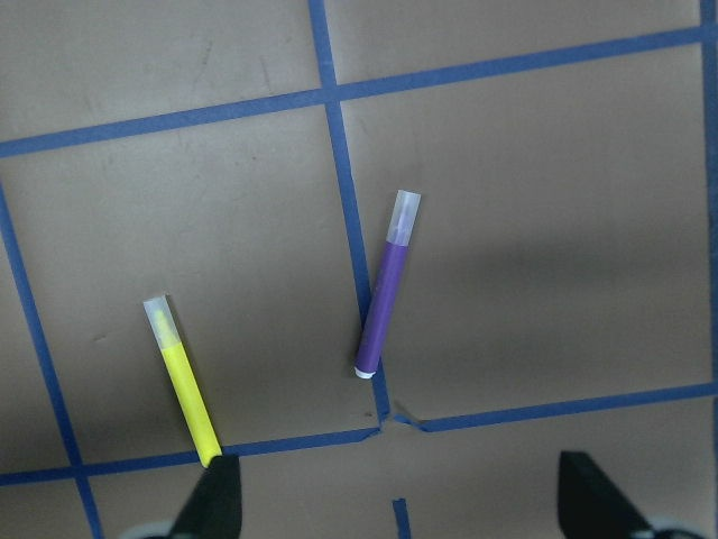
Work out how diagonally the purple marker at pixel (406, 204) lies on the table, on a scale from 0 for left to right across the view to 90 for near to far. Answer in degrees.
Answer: ~76 degrees.
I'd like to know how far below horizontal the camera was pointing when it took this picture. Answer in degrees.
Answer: ~79 degrees.
